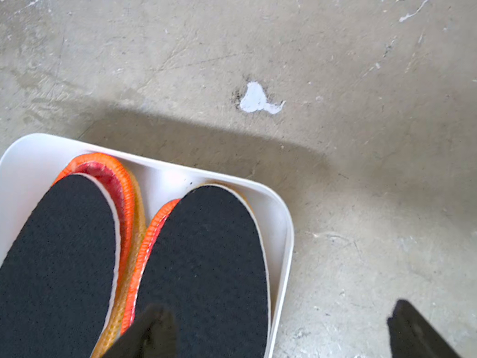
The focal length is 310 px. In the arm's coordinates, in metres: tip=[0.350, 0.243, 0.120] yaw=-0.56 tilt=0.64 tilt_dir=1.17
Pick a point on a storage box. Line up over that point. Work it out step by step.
Storage box: at (28, 155)
Where the gripper would land: (297, 257)
Gap right in the image ~ -0.165 m
Gap up in the image ~ 0.058 m
Image right, in the arm's axes = (cos(yaw), sin(yaw)) = (cos(-0.56), sin(-0.56)) = (0.847, -0.531)
Image up, in the arm's axes = (-sin(yaw), cos(yaw)) = (0.531, 0.847)
Move = gap right * image right + gap up * image up = -0.165 * (0.847, -0.531) + 0.058 * (0.531, 0.847) = (-0.109, 0.137) m
Target = tip + move = (0.350, 0.243) + (-0.109, 0.137) = (0.241, 0.380) m
Distance to move = sqrt((-0.109)**2 + 0.137**2) = 0.175 m
Lined up already (within 0.02 m)? 0.175 >= 0.02, so no
